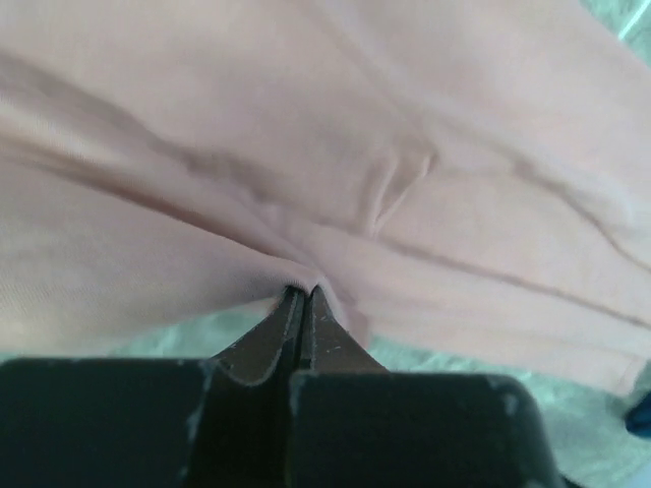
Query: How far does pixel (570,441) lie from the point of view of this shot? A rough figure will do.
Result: ~0.47 metres
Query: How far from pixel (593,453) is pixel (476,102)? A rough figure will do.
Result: ~0.53 metres
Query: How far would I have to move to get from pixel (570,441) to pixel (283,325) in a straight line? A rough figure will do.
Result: ~0.53 metres
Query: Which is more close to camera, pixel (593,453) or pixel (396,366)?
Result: Pixel (396,366)
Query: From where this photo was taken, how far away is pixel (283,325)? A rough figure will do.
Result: ~0.10 metres
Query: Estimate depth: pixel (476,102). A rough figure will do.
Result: ~0.22 metres
